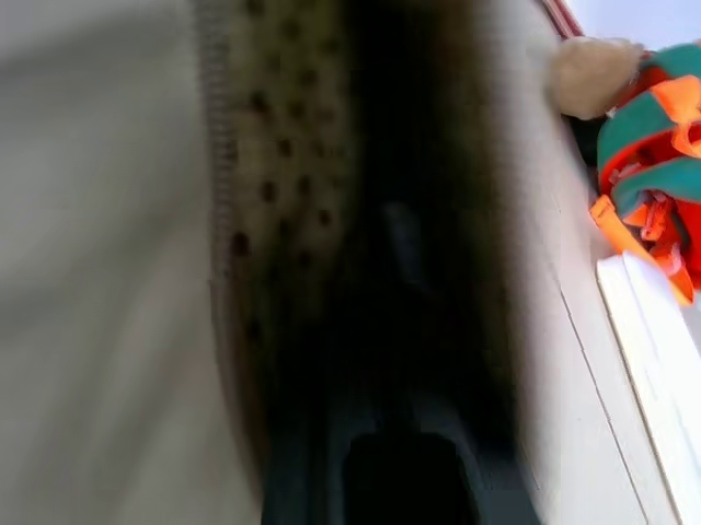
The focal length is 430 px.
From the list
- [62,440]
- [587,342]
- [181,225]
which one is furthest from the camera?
[587,342]

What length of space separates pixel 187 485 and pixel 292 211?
0.240ft

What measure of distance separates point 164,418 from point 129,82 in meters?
0.106

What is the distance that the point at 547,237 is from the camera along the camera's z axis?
0.250 metres

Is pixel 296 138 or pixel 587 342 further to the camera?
pixel 587 342

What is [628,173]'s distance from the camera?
0.369 meters

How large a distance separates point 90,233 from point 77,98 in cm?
4.3

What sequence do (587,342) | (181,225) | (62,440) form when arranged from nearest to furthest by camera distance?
(62,440)
(181,225)
(587,342)

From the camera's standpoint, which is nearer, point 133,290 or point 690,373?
point 133,290

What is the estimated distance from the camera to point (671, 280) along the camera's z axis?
0.419 meters

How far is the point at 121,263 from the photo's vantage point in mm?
115

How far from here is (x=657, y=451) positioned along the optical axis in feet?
0.934

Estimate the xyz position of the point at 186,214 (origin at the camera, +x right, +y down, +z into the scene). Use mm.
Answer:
(-49, -15, 134)

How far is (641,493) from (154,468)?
28.7cm

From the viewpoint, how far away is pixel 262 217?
110 millimetres

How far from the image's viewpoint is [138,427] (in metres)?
0.103

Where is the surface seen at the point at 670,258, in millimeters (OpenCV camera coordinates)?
(308, -4, 404)

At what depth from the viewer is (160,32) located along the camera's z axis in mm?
157

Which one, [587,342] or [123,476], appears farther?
[587,342]

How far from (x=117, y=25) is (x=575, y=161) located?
386 mm

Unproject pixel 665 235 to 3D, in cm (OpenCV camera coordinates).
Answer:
(30.3, -2.6, 40.3)

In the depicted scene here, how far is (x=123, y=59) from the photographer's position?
0.465 ft

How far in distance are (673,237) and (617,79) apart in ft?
0.519
